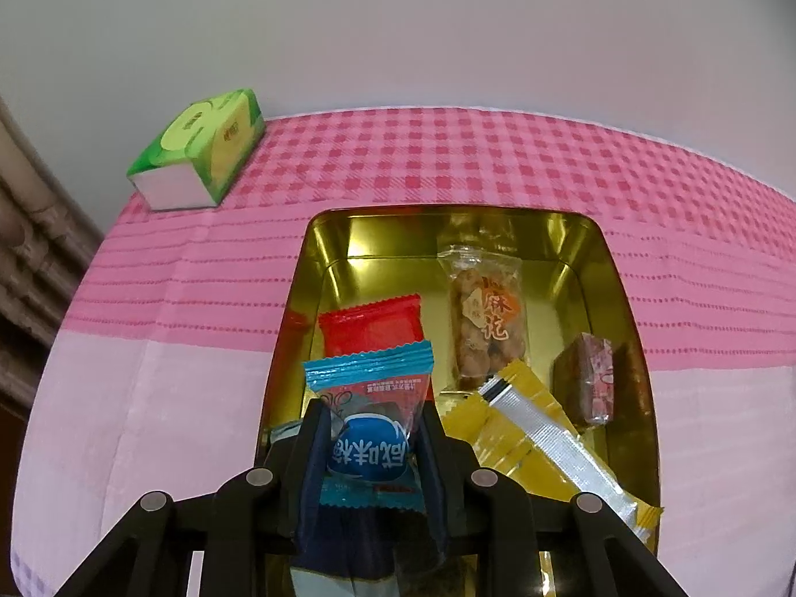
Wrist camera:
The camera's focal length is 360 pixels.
[INFO] the blue candy breadth: 0.023m
[INFO] camera range to the blue candy: 0.105m
